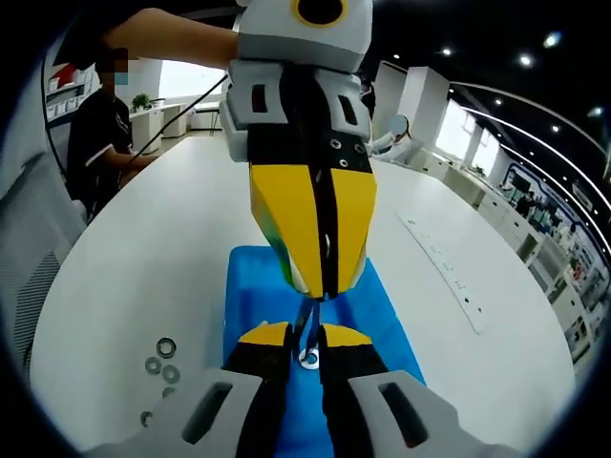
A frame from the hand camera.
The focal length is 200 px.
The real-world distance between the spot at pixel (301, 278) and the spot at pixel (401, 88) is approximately 5179 millimetres.
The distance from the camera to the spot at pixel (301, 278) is 65 millimetres.
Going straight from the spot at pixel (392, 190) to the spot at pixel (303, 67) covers 484 millimetres.
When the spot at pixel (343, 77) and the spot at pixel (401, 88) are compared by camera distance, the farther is the spot at pixel (401, 88).
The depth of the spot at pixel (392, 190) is 512 millimetres.
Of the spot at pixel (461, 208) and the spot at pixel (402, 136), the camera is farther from the spot at pixel (402, 136).
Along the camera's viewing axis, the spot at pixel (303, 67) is 92 millimetres out.
